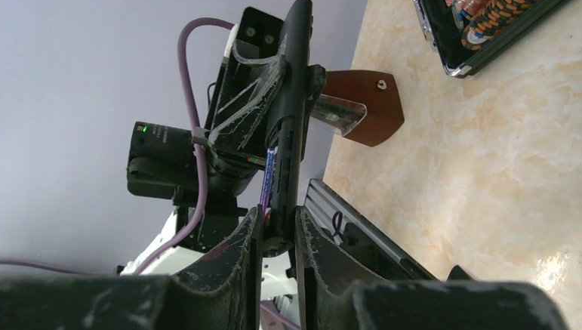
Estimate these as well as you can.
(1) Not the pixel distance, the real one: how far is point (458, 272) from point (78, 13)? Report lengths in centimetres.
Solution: 71.9 cm.
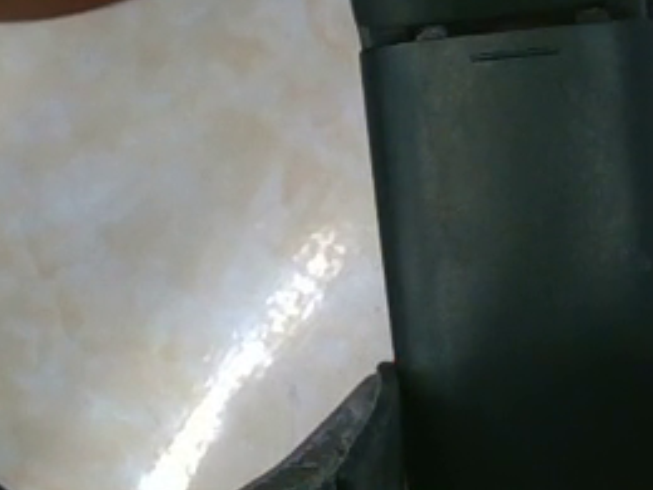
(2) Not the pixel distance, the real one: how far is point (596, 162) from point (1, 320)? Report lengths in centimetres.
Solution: 32.8 cm.
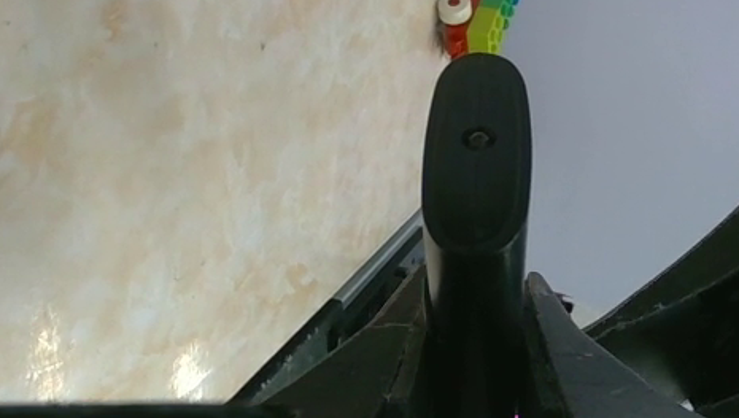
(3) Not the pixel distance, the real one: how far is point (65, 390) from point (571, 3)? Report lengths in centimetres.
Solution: 63.9 cm.
